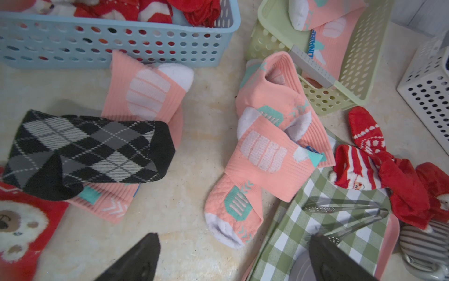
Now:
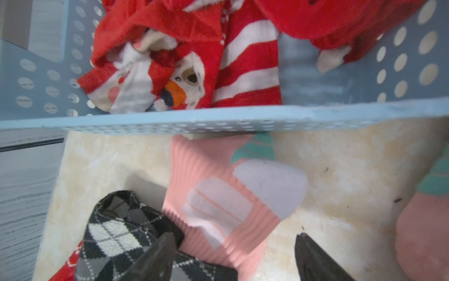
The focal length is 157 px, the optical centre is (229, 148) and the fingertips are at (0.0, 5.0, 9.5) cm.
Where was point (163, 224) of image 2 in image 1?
[106, 120]
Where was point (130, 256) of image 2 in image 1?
[78, 145]
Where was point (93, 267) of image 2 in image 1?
[35, 159]
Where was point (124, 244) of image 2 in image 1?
[70, 137]
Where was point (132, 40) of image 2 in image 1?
out of view
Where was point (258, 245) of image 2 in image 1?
[176, 109]
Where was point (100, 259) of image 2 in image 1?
[43, 152]
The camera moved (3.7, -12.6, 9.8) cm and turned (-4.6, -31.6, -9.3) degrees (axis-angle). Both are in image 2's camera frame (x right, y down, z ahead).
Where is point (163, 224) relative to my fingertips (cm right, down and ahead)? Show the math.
Match in image 1: (106, 120)
Lens distortion: small
With the camera's turn undone = (106, 120) rotated by (4.6, 31.6, 9.3) degrees = (215, 104)
Parallax in y = 104 − 224 = -120 px
Pixels from centre = 104 − 148 = -44 px
Depth = (focal length × move down − pixels from centre × move ahead) ÷ parallax = (157 × (-12.6) − (-44) × 9.8) ÷ (-120) = (-1978.2 − (-431.2)) ÷ (-120) = -1547 ÷ (-120) = 12.9 cm
Right of the camera ≈ -5.5 cm
Down from the camera ≈ 5.8 cm
Offset = (right, down, depth) − fingertips = (-5.5, 5.8, 12.9) − (0.0, 5.0, 9.5) = (-5.5, 0.8, 3.4) cm
Would closing now pinch that exact spot? no
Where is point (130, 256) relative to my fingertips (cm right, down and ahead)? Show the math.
Match in image 1: (78, 145)
Lens distortion: small
With the camera's turn undone = (78, 145) rotated by (4.6, 31.6, 9.3) degrees = (197, 122)
Parallax in y = 122 − 256 = -134 px
Pixels from centre = 122 − 148 = -26 px
Depth = (focal length × move down − pixels from centre × move ahead) ÷ parallax = (157 × (-12.6) − (-26) × 9.8) ÷ (-134) = (-1978.2 − (-254.8)) ÷ (-134) = -1723.4 ÷ (-134) = 12.9 cm
Right of the camera ≈ -8.3 cm
Down from the camera ≈ 8.3 cm
Offset = (right, down, depth) − fingertips = (-8.3, 8.3, 12.9) − (0.0, 5.0, 9.5) = (-8.3, 3.3, 3.4) cm
Would closing now pinch that exact spot? no
